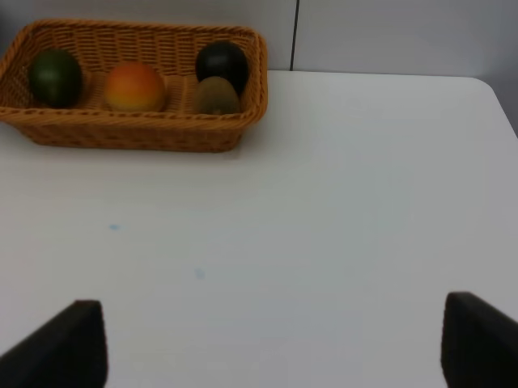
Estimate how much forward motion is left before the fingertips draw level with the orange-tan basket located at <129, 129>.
0.353 metres
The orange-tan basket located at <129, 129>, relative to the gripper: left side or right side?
left
